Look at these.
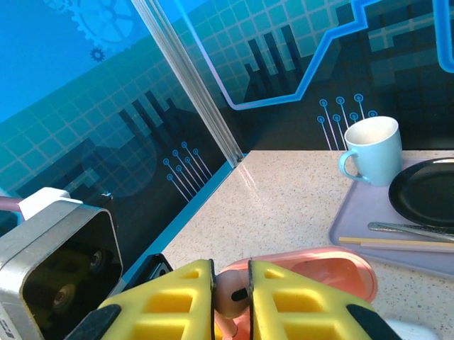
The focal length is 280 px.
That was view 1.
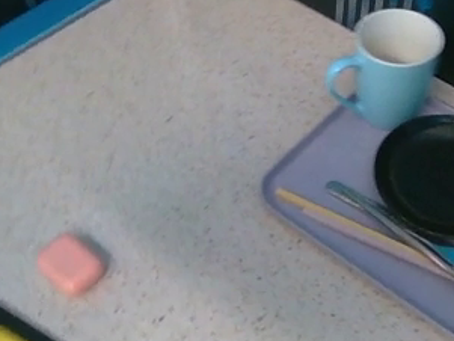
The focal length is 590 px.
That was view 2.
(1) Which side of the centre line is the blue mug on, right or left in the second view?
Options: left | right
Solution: right
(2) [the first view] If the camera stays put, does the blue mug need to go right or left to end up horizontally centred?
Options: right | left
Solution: left
